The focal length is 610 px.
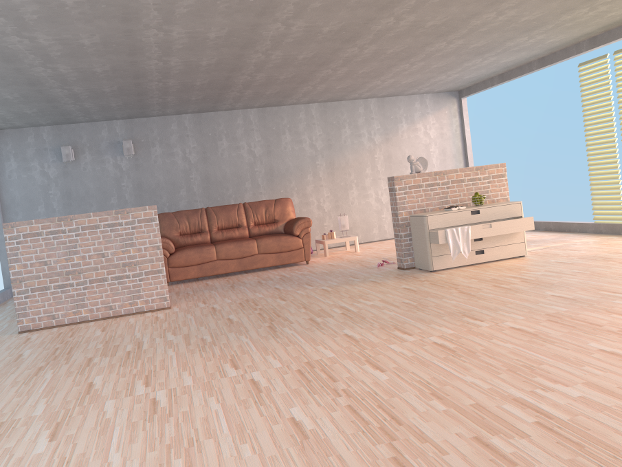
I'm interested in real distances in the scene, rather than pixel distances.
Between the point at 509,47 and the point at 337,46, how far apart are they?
2493 millimetres

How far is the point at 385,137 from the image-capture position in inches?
416

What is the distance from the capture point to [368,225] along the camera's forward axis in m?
10.5

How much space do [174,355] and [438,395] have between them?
207 cm

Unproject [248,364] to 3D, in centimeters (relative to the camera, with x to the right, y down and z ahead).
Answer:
(-38, 80, 373)

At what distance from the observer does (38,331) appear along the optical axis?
585cm

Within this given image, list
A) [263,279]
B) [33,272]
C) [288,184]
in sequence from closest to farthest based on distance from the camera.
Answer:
[33,272] < [263,279] < [288,184]

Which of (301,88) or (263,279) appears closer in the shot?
(263,279)

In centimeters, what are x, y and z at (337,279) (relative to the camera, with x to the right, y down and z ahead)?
(29, 51, 676)

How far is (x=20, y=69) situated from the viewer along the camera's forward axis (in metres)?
5.75

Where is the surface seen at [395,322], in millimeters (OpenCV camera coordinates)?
(605, 633, 4354)

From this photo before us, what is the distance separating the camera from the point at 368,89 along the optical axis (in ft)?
30.8

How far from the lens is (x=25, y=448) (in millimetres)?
2814

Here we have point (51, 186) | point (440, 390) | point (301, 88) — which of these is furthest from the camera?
point (51, 186)

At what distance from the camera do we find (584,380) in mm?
2736

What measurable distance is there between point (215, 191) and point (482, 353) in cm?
713

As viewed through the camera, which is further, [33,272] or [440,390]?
[33,272]

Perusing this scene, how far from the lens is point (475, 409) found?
2.57m

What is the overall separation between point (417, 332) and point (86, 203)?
6.94 m

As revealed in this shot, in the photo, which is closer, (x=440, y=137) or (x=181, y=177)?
(x=181, y=177)

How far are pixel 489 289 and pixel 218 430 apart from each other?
306 centimetres

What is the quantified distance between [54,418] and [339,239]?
6.36 m

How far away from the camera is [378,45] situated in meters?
6.49
